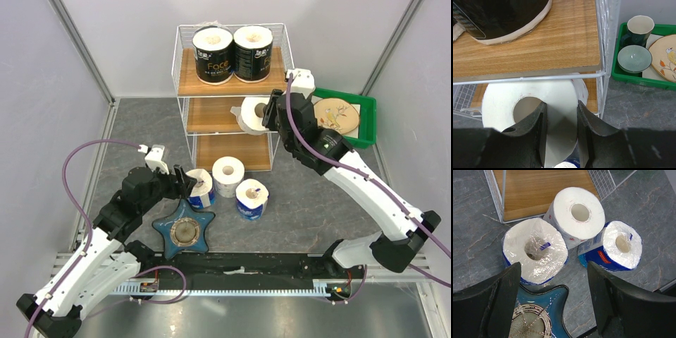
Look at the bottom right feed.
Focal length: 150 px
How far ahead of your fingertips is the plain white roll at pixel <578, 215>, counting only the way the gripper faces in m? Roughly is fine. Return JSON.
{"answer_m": 0.15}

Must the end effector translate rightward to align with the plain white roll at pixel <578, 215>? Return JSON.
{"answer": true}

